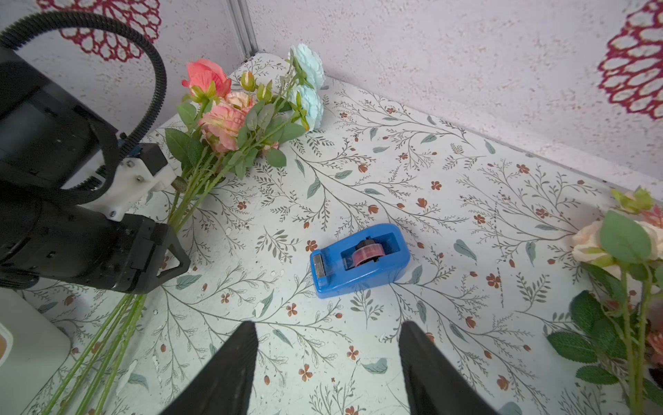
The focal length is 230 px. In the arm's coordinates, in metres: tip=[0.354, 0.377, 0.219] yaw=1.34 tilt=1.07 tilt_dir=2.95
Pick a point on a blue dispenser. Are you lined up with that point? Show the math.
Blue dispenser: pixel (358, 260)
Spot straight below the gripper: (342, 360)
Offset right in the image ≈ 0.023 m
Offset up in the image ≈ 0.087 m
Image right, in the arm's axes = (cos(yaw), sin(yaw)) = (cos(1.34), sin(1.34)) = (0.229, 0.973)
Image up, in the arm's axes = (-sin(yaw), cos(yaw)) = (-0.973, 0.229)
Move = offset right * image right + offset up * image up = 0.023 * (0.229, 0.973) + 0.087 * (-0.973, 0.229) = (-0.079, 0.042) m
New position = tip + move = (0.354, 0.377) + (-0.079, 0.042) = (0.275, 0.419) m
Length of the move = sqrt((-0.079)^2 + 0.042^2) = 0.089 m
Lined up (within 0.02 m)? 0.089 >= 0.02, so no
